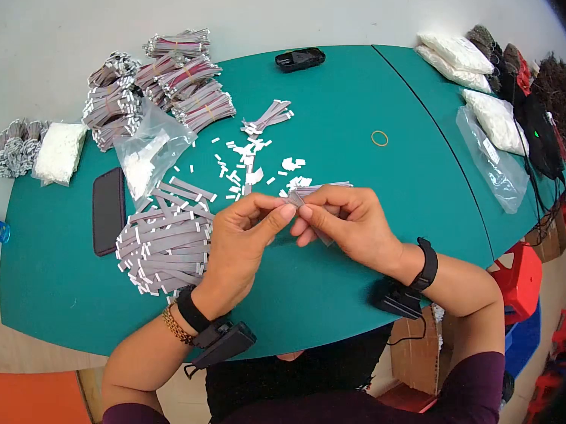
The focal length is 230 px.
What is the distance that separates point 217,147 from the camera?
1.202 feet

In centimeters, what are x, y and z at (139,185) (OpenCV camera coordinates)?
(-24.1, -4.5, 33.7)

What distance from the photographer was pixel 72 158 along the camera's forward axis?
1.119ft

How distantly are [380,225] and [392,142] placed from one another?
225 millimetres

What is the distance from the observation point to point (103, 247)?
29.6 cm

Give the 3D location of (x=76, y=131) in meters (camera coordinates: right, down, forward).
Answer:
(-0.460, -0.183, 0.342)

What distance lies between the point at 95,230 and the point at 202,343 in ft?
0.937

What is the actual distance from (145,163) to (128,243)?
0.147 metres

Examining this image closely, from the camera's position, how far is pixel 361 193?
22.1 cm

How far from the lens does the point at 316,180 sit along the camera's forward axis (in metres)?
0.342

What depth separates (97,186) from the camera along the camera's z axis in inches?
13.45

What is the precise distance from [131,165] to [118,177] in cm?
4.3

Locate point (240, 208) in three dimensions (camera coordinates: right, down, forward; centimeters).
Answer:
(-4.4, -0.4, 23.6)

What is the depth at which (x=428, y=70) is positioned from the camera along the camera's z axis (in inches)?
18.21

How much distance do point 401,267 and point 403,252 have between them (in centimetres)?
1.6

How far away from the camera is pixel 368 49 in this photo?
0.488m

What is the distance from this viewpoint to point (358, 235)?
0.723 ft
